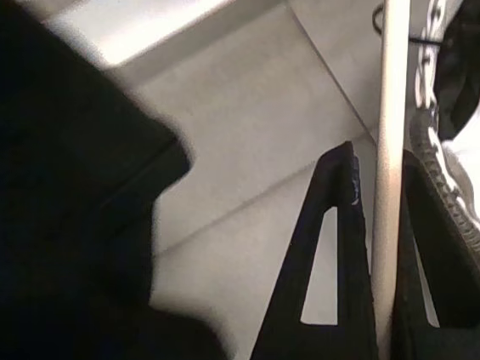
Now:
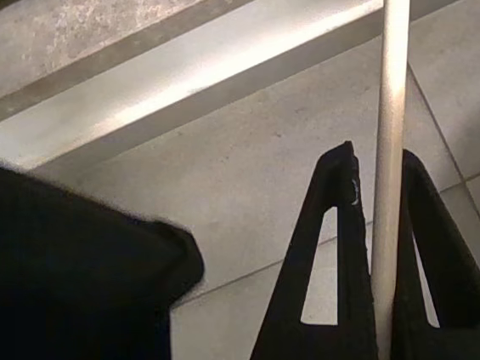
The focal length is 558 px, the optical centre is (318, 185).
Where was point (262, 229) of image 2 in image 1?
[183, 200]
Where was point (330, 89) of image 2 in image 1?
[235, 61]
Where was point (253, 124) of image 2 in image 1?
[164, 102]
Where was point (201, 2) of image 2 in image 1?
out of view
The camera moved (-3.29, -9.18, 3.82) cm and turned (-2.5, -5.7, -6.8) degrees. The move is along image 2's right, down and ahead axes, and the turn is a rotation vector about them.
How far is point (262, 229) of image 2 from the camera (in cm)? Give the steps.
In image 1: (183, 200)
Lens distortion: small
Corrected for the turn = (183, 200) rotated by (2.5, 5.7, 6.8) degrees = (241, 163)
Disparity in y = 163 - 229 = -66 px
Pixels from centre = 163 - 185 = -22 px
Depth = (focal length * move down - pixels from centre * move ahead) / disparity = (558 * (-9.18) - (-22) * 3.82) / (-66) = (-5122.44 - (-84.04)) / (-66) = -5038.4 / (-66) = 76.3 cm
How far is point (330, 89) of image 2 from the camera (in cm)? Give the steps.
In image 1: (235, 61)
Lens distortion: small
Corrected for the turn = (235, 61) rotated by (2.5, 5.7, 6.8) degrees = (307, 31)
Disparity in y = 31 - 89 = -58 px
Pixels from centre = 31 - 185 = -154 px
Depth = (focal length * move down - pixels from centre * move ahead) / disparity = (558 * (-9.18) - (-154) * 3.82) / (-58) = (-5122.44 - (-588.28)) / (-58) = -4534.16 / (-58) = 78.2 cm
